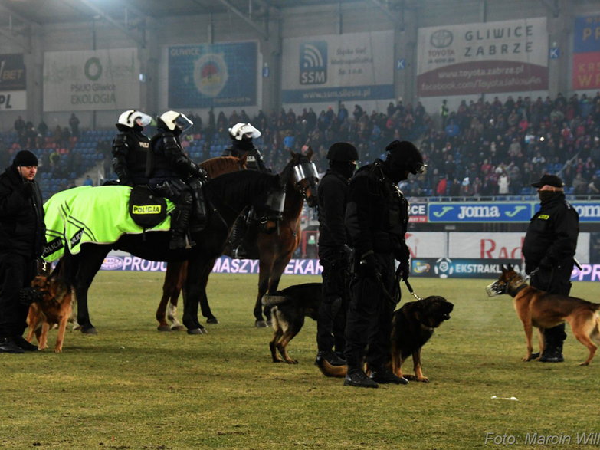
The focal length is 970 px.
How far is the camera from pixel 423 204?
3050cm

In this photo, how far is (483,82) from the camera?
4041 cm

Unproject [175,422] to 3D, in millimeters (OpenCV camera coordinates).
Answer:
(-832, 1317, 6452)

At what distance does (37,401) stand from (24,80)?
45.0 metres

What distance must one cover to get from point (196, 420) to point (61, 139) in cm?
4111

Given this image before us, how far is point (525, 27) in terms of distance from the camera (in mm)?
39831

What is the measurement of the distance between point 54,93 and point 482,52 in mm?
21795

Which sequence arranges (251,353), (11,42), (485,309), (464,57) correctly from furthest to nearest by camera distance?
1. (11,42)
2. (464,57)
3. (485,309)
4. (251,353)

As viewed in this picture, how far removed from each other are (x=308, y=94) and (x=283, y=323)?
35.1 meters

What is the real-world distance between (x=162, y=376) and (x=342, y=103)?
3548cm

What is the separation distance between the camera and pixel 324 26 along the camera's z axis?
4411cm

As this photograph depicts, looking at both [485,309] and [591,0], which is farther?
[591,0]

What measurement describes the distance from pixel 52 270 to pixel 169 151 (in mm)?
2256

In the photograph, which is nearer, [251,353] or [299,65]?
[251,353]

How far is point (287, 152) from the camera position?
39.1 metres

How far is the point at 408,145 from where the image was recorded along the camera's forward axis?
26.3 feet

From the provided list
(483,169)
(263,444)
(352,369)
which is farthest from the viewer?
(483,169)

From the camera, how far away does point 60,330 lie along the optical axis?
10.3 metres

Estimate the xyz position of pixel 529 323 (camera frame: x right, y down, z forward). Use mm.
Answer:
(2467, 1056, 10475)

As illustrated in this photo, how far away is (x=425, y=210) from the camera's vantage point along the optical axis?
99.7 ft

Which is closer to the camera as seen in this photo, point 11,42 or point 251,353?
point 251,353

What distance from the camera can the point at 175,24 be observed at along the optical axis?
4721 centimetres

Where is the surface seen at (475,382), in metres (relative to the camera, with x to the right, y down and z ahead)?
(1.55, 1.39, 8.58)
